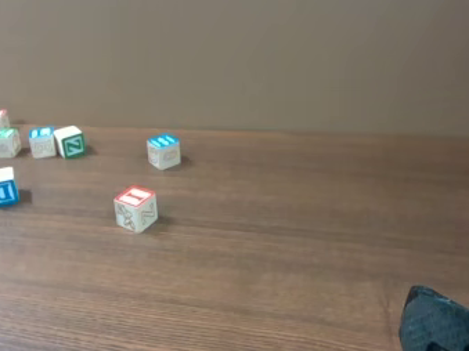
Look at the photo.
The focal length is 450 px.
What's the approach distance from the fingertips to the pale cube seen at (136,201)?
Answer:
28.6 cm.
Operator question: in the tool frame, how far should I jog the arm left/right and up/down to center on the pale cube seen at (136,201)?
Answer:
Left 4.8 cm, then down 15.3 cm.
